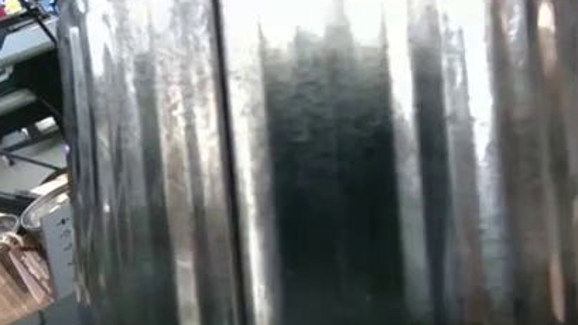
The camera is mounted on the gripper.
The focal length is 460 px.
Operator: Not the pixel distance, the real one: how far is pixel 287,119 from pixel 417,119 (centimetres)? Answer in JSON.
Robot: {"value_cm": 1.6}
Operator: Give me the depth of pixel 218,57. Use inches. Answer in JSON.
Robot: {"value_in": 2.3}
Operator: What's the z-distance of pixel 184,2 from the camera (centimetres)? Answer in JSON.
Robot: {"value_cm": 6.0}
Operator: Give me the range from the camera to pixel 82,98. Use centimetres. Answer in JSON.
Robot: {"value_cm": 6.7}
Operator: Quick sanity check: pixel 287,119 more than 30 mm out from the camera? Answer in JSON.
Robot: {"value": true}
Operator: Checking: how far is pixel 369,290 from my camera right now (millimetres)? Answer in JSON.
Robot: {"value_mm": 55}
